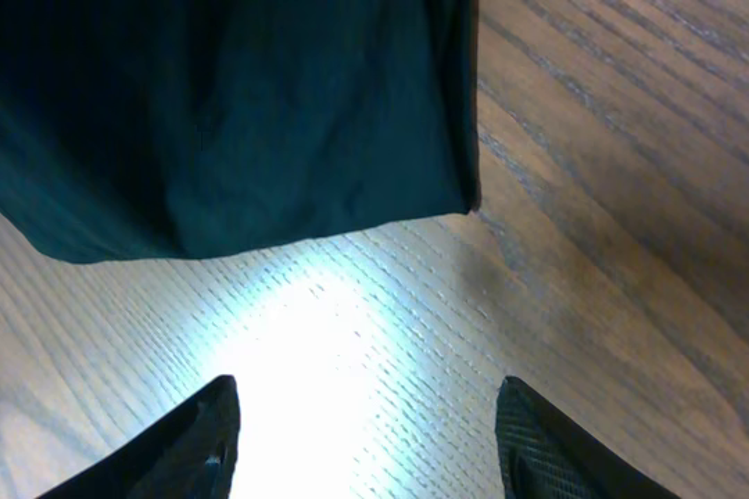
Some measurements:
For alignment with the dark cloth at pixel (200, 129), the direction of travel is left.
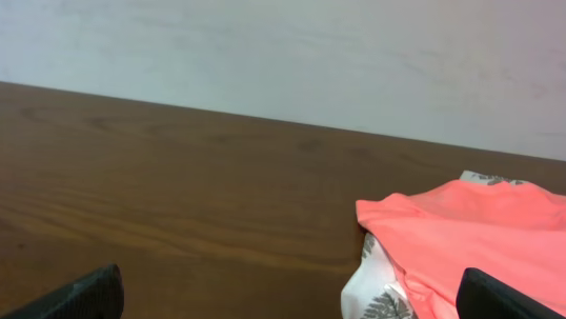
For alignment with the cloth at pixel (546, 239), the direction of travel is right.
